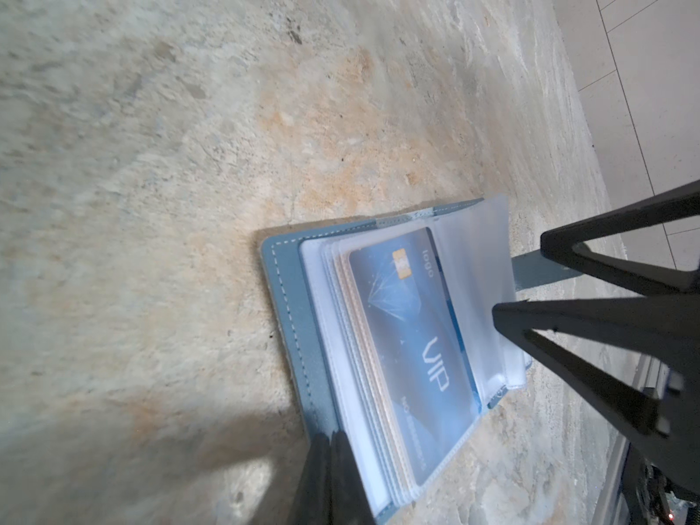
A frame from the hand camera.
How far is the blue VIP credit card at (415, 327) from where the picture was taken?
About 12.2cm
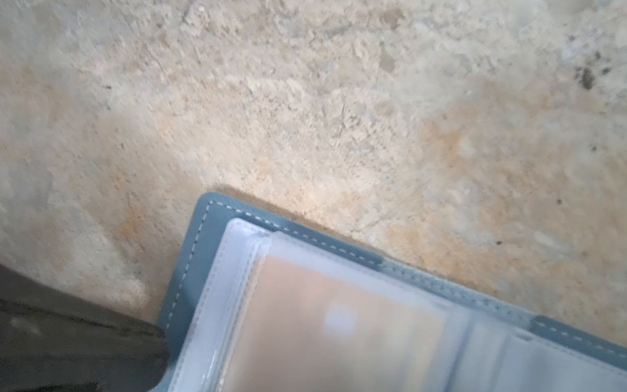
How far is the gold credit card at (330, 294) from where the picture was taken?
About 9.7cm
